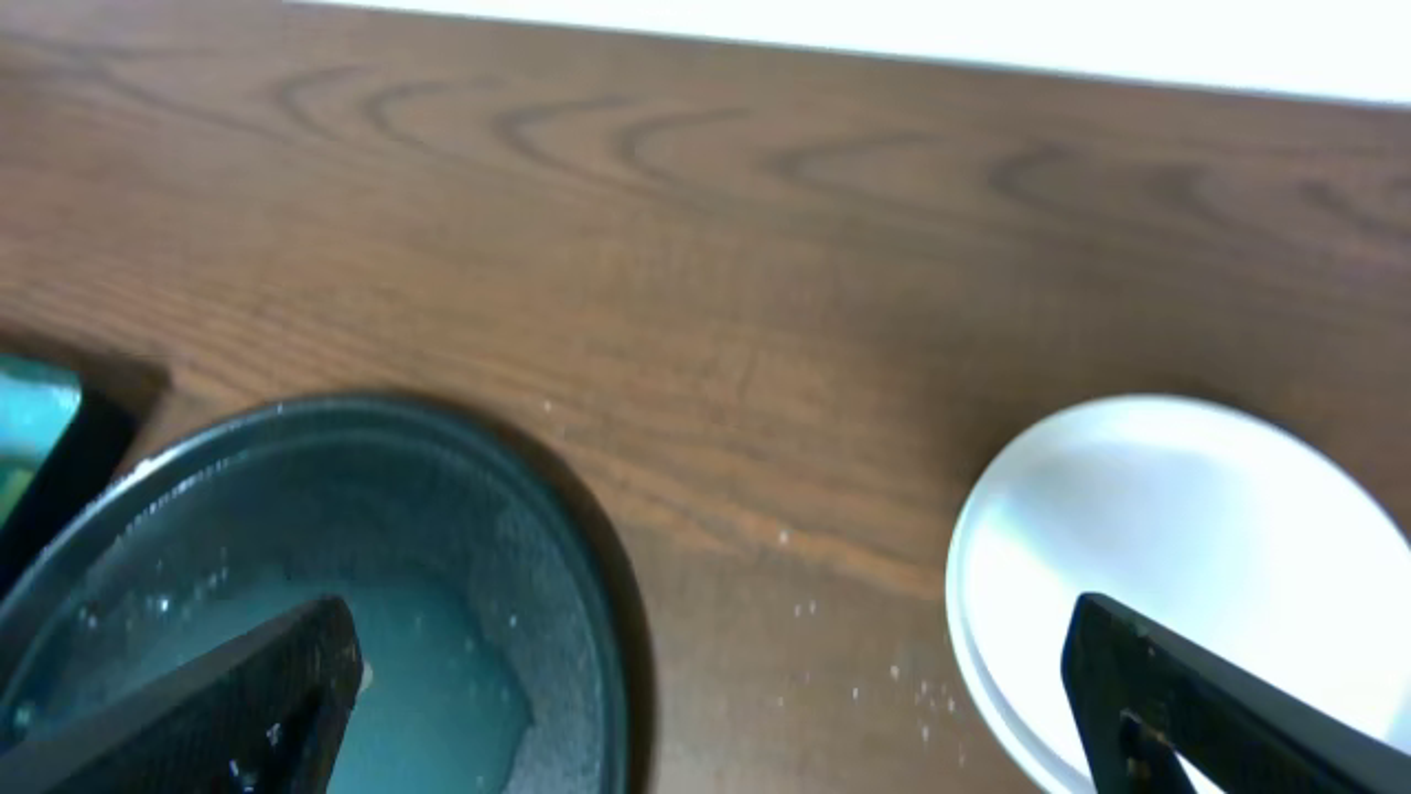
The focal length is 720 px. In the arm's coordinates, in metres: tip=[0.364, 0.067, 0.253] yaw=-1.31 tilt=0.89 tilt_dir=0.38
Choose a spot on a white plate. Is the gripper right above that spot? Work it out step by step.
White plate: pixel (1154, 499)
Going straight down, the gripper lands at: (779, 715)
Offset right in the picture ~ 0.179 m
Offset up in the picture ~ 0.091 m
Picture right, in the arm's axes = (cos(yaw), sin(yaw)) = (cos(-1.31), sin(-1.31)) = (0.258, -0.966)
Picture up, in the arm's axes = (-sin(yaw), cos(yaw)) = (0.966, 0.258)
Move = offset right * picture right + offset up * picture up = 0.179 * (0.258, -0.966) + 0.091 * (0.966, 0.258) = (0.134, -0.149) m
New position = tip + move = (0.364, 0.067) + (0.134, -0.149) = (0.498, -0.082) m
Distance to move = sqrt(0.134**2 + (-0.149)**2) = 0.200 m
Lined up (within 0.02 m)? 0.200 >= 0.02, so no
